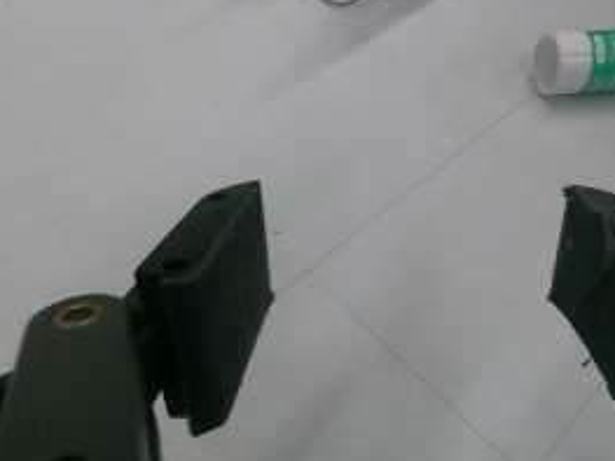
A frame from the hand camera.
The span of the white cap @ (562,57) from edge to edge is 2 cm.
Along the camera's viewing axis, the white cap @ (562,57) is 20 cm out.
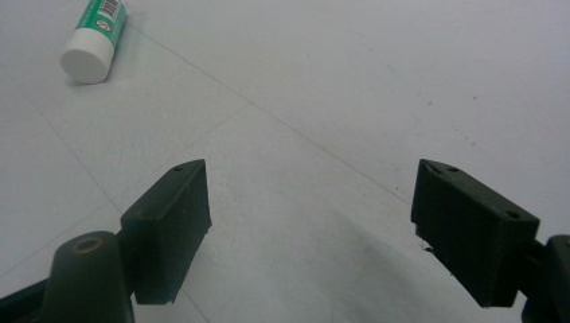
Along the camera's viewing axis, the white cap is 18 cm out.
